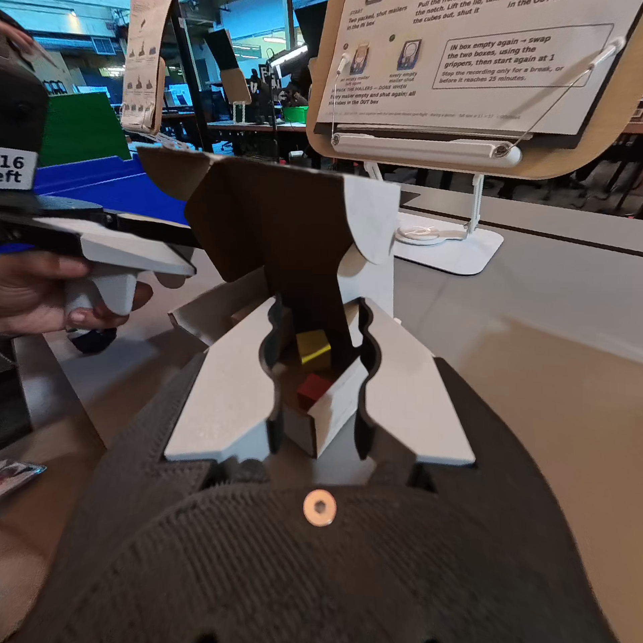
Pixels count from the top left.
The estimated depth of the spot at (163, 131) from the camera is 153.9 inches.
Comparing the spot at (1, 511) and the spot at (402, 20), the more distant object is the spot at (402, 20).
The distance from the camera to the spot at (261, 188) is 5.0 inches.
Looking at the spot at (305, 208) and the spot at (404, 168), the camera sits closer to the spot at (305, 208).
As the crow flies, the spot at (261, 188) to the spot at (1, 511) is 11.5 inches.
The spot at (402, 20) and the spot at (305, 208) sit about 13.3 inches from each other.
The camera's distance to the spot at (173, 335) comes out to 10.9 inches.
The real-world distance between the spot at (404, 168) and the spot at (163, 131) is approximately 138.0 inches.
